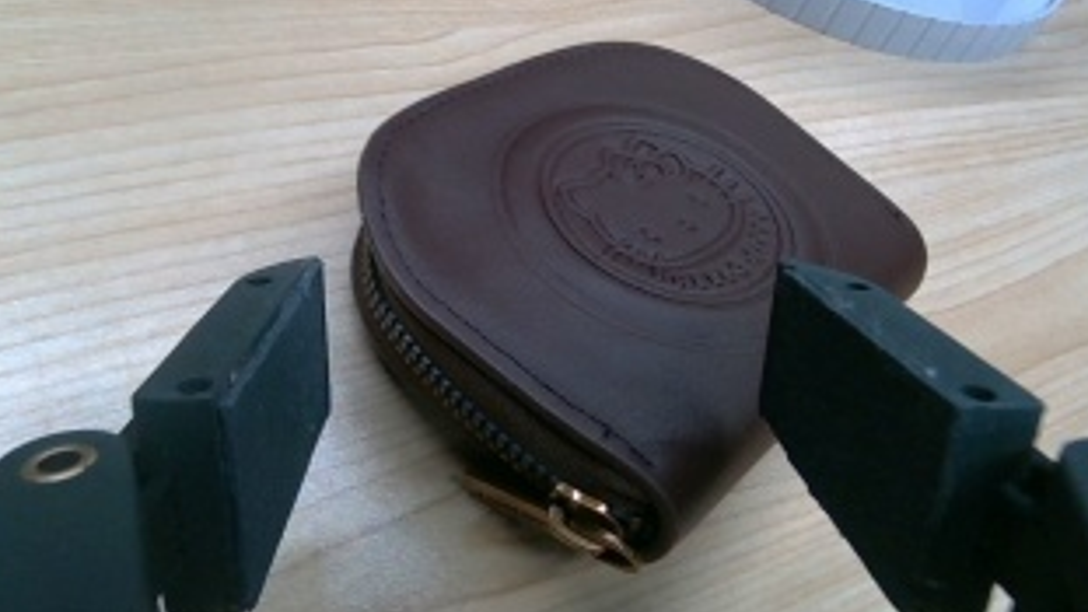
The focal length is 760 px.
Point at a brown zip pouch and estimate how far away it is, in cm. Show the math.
Location: (592, 194)
Endpoints: (420, 102), (760, 419)
Span in pixels = √((760 - 420)² + (419 - 102)²) = 465 px
Actual span ≈ 8.2 cm
Distance from the camera = focal length × actual span / span in pixels = 760 × 8.2 / 465 = 13.4 cm
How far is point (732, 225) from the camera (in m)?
0.143
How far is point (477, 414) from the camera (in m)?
0.115
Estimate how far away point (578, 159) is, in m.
0.146
